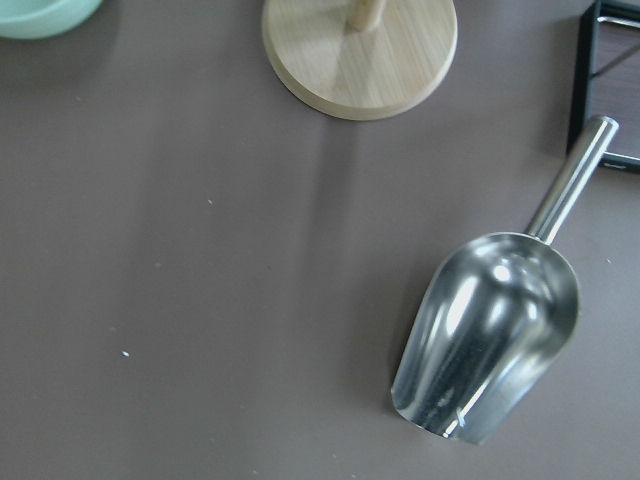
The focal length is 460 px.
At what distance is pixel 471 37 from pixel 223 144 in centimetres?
21.3

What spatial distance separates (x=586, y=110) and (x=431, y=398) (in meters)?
0.247

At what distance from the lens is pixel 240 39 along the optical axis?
35.3cm

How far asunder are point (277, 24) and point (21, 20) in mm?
170

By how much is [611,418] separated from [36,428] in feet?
1.310

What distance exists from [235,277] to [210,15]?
0.202m

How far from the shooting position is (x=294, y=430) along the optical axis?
316 mm

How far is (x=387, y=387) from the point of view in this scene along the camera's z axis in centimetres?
32.5

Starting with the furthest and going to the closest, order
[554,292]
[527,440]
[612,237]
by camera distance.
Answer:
[612,237], [527,440], [554,292]

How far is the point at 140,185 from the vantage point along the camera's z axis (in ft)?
1.090

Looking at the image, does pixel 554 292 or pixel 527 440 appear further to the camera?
pixel 527 440

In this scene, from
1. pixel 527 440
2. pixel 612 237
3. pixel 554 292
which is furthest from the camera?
pixel 612 237

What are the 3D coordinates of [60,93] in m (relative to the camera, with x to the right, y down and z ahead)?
(-0.191, -0.106, 0.337)

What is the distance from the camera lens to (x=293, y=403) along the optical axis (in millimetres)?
319

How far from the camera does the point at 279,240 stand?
1.094 ft

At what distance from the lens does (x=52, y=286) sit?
319 millimetres

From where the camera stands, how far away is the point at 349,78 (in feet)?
1.129

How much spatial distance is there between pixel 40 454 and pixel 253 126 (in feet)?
0.873

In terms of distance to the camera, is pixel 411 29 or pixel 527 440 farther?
pixel 411 29

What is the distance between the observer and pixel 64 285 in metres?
0.319

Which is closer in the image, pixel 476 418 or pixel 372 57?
pixel 476 418

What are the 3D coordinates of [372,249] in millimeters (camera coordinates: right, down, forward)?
(37, 8, 337)

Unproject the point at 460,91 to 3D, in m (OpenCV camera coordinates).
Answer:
(0.108, -0.114, 0.359)
